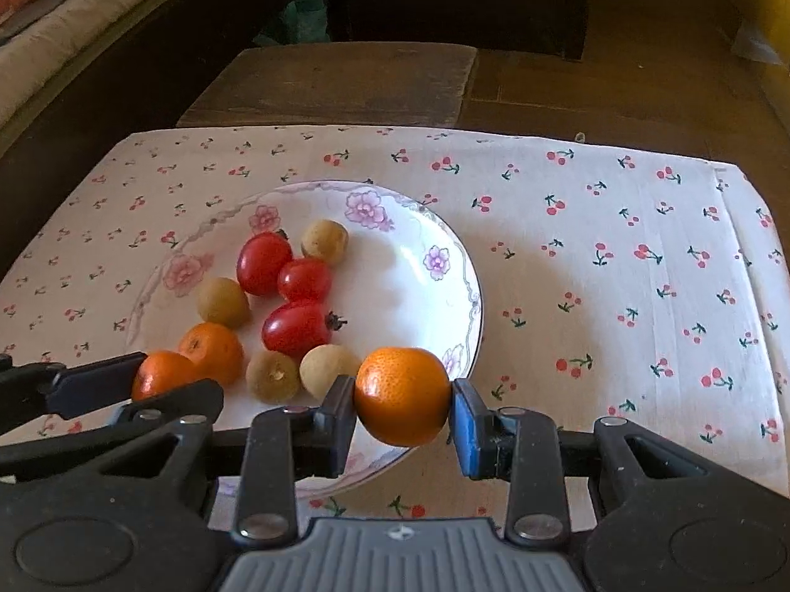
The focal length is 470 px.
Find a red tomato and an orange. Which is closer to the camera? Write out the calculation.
Red tomato: pixel (265, 253), depth ≈ 24.8 cm
Orange: pixel (401, 385), depth ≈ 12.9 cm
Comparison: 12.9 < 24.8
Answer: orange
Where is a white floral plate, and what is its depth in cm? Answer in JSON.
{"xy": [404, 283], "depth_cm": 25.3}
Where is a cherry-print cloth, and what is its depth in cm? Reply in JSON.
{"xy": [634, 281], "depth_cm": 24.4}
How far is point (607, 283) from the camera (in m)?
0.246
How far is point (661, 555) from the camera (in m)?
0.046
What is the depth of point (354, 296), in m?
0.254
